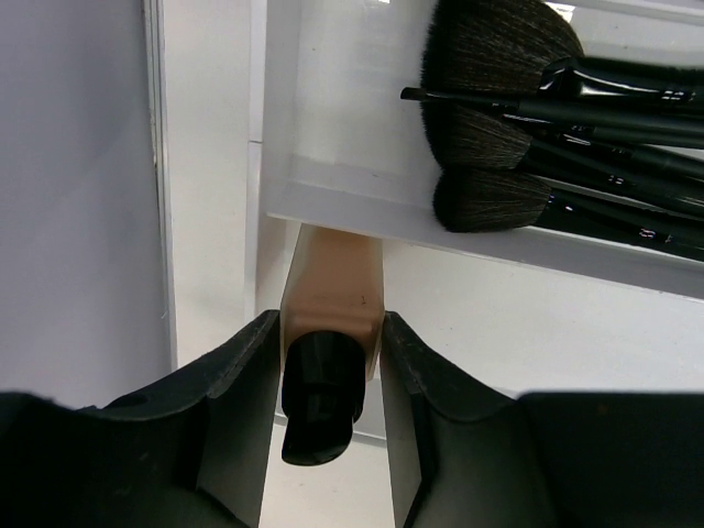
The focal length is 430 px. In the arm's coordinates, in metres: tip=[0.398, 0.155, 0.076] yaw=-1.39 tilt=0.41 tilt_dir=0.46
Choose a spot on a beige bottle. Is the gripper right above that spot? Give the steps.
Beige bottle: pixel (333, 292)
Where the gripper would land: (331, 320)
Offset right in the image ≈ 0.002 m
Offset up in the image ≈ 0.015 m
Image right, in the arm's axes = (cos(yaw), sin(yaw)) = (cos(-1.39), sin(-1.39)) = (0.180, -0.984)
Image up, in the arm's axes = (-sin(yaw), cos(yaw)) = (0.984, 0.180)
Move = offset right × image right + offset up × image up = 0.002 × (0.180, -0.984) + 0.015 × (0.984, 0.180) = (0.015, 0.001) m
Goal = tip + move = (0.398, 0.155) + (0.015, 0.001) = (0.413, 0.156) m
Distance to move = √(0.015² + 0.001²) = 0.015 m
Lined up (within 0.02 m)? 0.015 < 0.02, so yes
